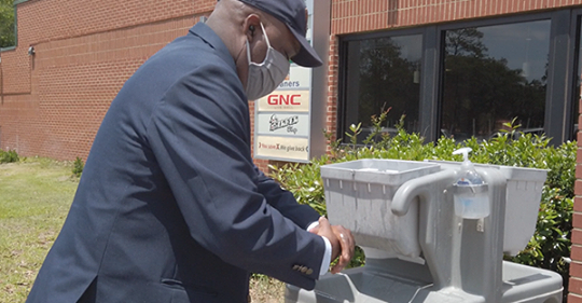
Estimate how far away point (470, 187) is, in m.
2.383
